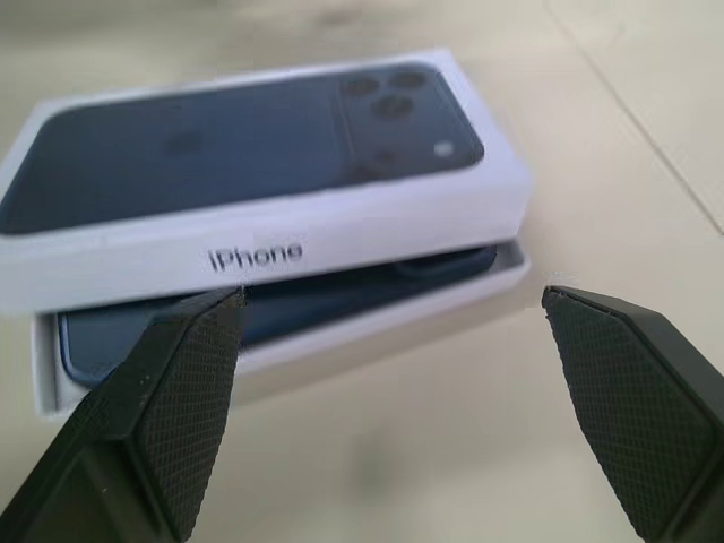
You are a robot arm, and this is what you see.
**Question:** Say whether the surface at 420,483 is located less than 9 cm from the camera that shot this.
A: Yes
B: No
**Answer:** B

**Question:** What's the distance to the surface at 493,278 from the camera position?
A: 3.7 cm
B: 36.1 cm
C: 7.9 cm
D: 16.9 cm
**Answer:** D

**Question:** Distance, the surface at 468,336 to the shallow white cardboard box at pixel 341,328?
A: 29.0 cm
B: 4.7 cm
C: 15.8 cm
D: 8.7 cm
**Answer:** B

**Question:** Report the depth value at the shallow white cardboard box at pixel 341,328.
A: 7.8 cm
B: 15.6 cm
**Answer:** B

